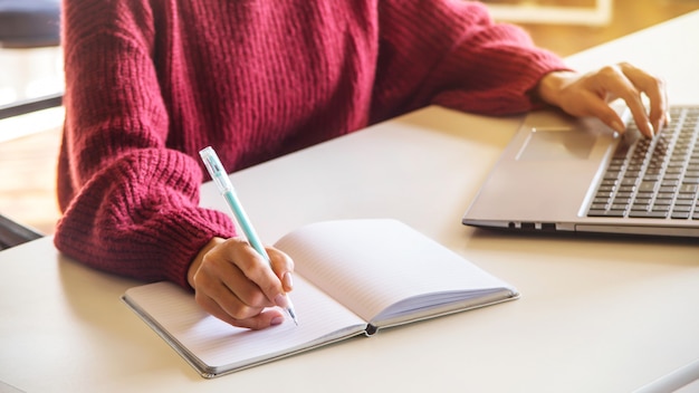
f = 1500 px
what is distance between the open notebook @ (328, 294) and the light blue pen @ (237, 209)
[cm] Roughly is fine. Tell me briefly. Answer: Looks like 10 centimeters.
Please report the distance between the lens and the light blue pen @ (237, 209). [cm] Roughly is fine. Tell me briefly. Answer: Close to 104 centimeters.
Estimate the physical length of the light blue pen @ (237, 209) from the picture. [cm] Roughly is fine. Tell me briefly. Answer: around 14 centimeters
